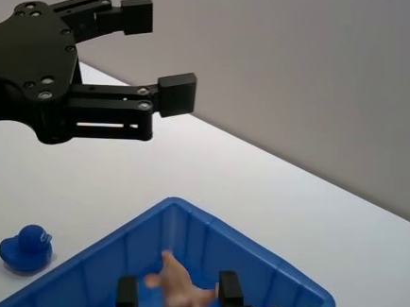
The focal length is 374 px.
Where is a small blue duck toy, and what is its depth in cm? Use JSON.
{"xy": [24, 246], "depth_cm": 36.9}
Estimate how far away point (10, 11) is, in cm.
84.4
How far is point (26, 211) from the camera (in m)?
0.46
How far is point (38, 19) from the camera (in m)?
0.19
